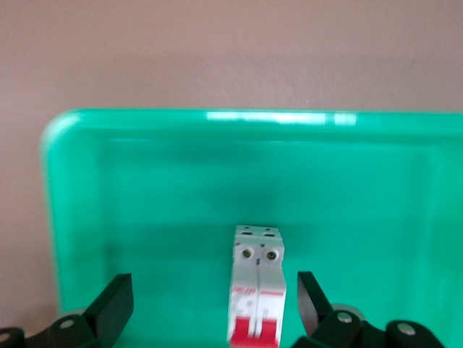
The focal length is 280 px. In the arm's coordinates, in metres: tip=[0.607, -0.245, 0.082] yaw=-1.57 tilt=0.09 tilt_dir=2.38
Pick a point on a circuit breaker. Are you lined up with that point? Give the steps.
Circuit breaker: pixel (257, 293)
Where the gripper would land: (225, 226)
Offset right in the image ≈ 0.026 m
Offset up in the image ≈ -0.021 m
Image right, in the arm's axes = (cos(yaw), sin(yaw)) = (cos(-1.57), sin(-1.57)) = (0.001, -1.000)
Image up, in the arm's axes = (-sin(yaw), cos(yaw)) = (1.000, 0.001)
Move = offset right · image right + offset up · image up = 0.026 · (0.001, -1.000) + (-0.021) · (1.000, 0.001) = (-0.021, -0.026) m
Goal = tip + move = (0.607, -0.245) + (-0.021, -0.026) = (0.586, -0.271) m
Length of the move = √((-0.021)² + (-0.026)²) = 0.033 m
Lined up (within 0.02 m)? 0.033 ≥ 0.02, so no
